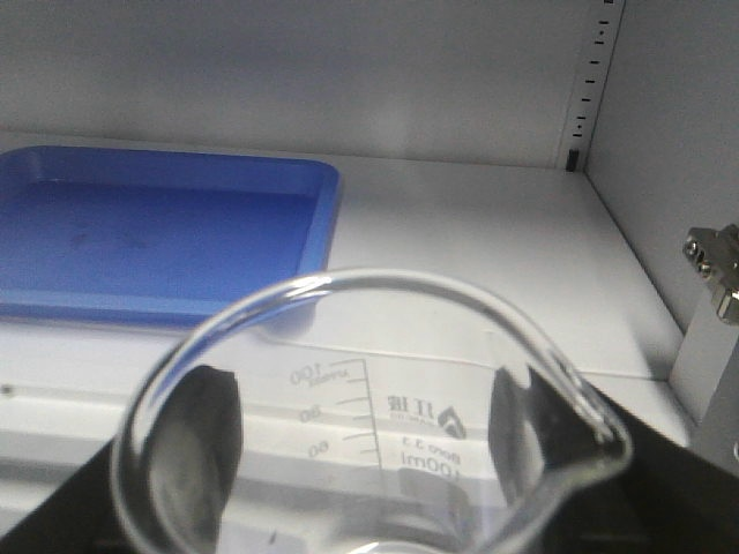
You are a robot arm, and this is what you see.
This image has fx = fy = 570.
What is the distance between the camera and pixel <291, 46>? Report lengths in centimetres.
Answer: Approximately 62.8 centimetres.
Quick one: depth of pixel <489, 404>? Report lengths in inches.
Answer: Approximately 4.5 inches.
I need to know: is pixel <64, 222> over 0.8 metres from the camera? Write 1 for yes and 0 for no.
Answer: 0
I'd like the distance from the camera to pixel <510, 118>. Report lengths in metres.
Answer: Approximately 0.647 metres.
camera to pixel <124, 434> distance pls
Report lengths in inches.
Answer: Approximately 3.4 inches.
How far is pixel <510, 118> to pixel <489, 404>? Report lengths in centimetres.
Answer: Approximately 58.0 centimetres.
